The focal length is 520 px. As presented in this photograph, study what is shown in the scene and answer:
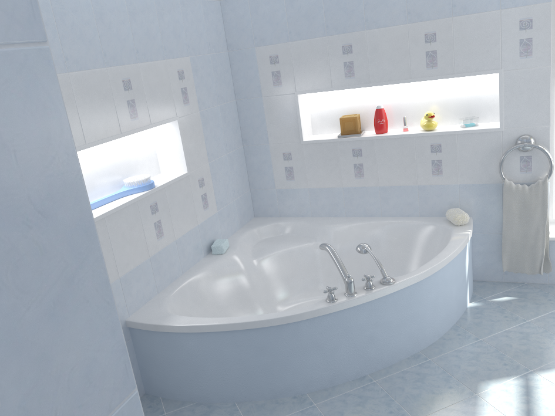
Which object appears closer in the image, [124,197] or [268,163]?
[124,197]

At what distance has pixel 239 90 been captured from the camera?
3667mm

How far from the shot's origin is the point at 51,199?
42cm

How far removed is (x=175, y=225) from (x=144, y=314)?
23.3 inches

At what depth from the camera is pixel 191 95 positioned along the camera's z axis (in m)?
3.19

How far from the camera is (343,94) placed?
3.58 m

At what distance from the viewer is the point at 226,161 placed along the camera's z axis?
3.57m

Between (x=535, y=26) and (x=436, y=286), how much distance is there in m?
1.52

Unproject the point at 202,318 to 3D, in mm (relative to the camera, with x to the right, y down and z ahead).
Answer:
(-363, 537, 2525)

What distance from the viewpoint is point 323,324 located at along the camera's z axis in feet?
8.19

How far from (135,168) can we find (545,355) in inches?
94.1

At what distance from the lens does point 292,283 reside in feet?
11.4

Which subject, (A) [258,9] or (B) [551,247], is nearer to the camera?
(B) [551,247]

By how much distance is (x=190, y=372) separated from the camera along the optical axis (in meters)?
2.58

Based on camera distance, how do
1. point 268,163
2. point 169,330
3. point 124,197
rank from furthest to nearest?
point 268,163, point 124,197, point 169,330

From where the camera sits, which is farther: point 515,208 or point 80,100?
point 515,208

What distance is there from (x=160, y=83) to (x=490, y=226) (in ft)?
7.19

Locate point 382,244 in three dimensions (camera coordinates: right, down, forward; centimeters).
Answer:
(70, 25, 347)

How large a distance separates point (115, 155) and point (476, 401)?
7.16 feet

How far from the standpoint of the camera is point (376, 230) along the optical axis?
3485 mm

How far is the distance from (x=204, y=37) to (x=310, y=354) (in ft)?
6.80

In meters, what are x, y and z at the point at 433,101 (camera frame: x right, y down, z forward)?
(1.01, -0.69, 3.37)

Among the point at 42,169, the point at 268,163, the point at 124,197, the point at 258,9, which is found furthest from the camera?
the point at 268,163
